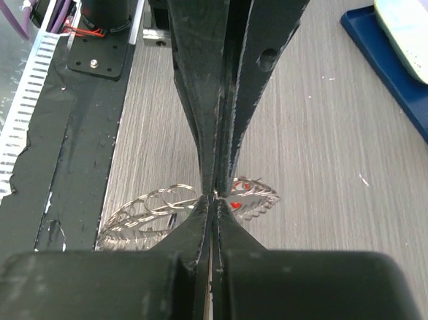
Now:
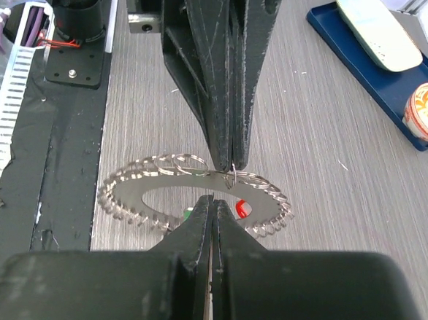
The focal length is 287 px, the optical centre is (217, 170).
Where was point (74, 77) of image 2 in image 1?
[96, 67]
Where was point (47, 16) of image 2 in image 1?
[75, 3]
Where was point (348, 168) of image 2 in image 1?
[369, 184]
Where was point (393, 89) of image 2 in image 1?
[426, 103]
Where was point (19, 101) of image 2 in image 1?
[39, 88]
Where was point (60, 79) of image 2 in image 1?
[82, 69]
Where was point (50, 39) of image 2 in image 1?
[75, 27]
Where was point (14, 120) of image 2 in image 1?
[32, 107]
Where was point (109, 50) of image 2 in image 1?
[133, 42]
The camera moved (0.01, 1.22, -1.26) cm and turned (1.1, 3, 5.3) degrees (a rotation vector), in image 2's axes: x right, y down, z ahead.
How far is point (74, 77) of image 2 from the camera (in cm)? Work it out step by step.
In image 1: (96, 67)
Lens distortion: small
Without the rotation = (96, 67) rotated by (-1.1, -3, -5.3) degrees = (70, 83)
Parallax in y = 83 − 77 = 6 px, too small to triangulate
Depth by eye ≈ 39.0 cm
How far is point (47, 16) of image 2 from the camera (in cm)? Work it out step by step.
In image 1: (75, 3)
Lens distortion: small
Without the rotation = (75, 3) rotated by (-1.1, -3, -5.3) degrees = (42, 20)
Parallax in x = 42 − 47 = -5 px, too small to triangulate
Depth by eye ≈ 42.3 cm
